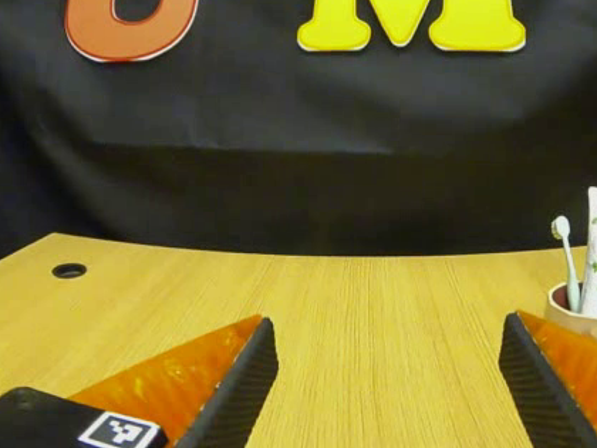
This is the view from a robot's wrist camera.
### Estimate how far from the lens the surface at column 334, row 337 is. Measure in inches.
15.0 inches

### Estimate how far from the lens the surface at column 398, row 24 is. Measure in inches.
15.5 inches

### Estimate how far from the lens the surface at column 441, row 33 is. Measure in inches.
15.2 inches

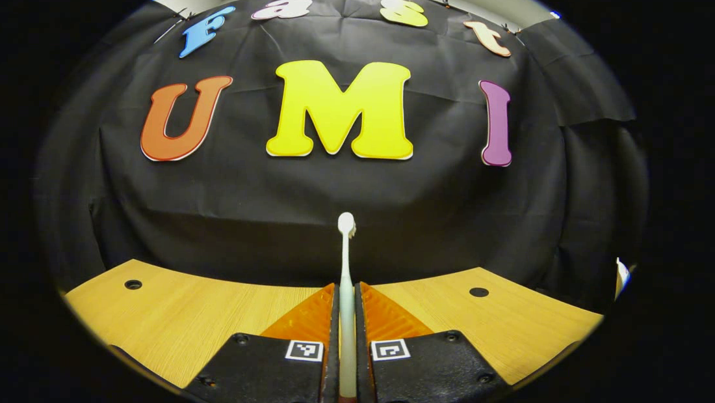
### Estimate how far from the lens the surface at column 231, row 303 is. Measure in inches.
12.2 inches

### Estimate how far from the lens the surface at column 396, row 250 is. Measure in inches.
18.8 inches

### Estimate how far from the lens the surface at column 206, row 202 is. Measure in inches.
15.1 inches

